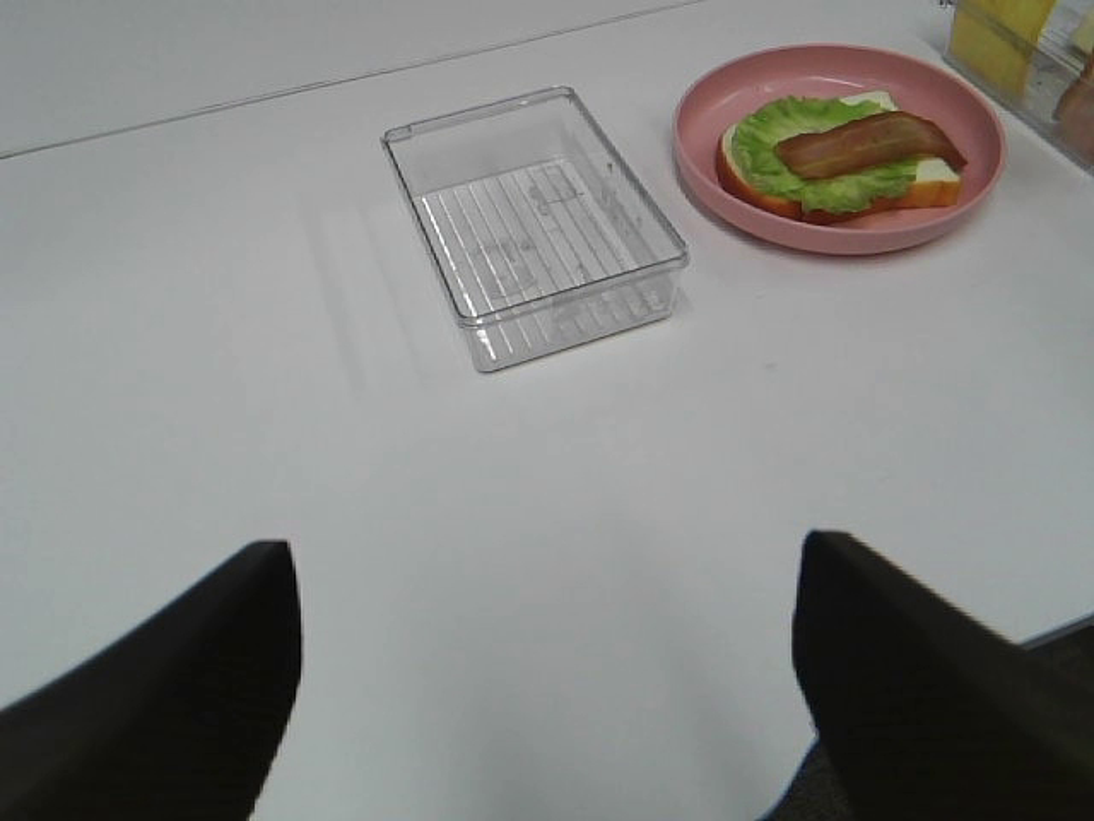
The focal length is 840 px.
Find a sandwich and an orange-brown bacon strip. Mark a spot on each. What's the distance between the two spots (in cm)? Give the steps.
Sandwich: at (817, 161), depth: about 53.2 cm
Orange-brown bacon strip: at (891, 135), depth: about 53.8 cm
Gap across the image: about 5.1 cm
Depth gap = 53.8 - 53.2 = 0.6 cm
Distance = sqrt(gap across the image^2 + depth gap^2) = sqrt(5.1^2 + 0.6^2) = 5.1 cm
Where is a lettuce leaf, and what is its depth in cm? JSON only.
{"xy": [783, 118], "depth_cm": 57.0}
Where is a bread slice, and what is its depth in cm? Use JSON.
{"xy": [935, 187], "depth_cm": 52.7}
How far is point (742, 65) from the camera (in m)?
0.618
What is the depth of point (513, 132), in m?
0.578
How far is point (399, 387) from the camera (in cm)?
47.1
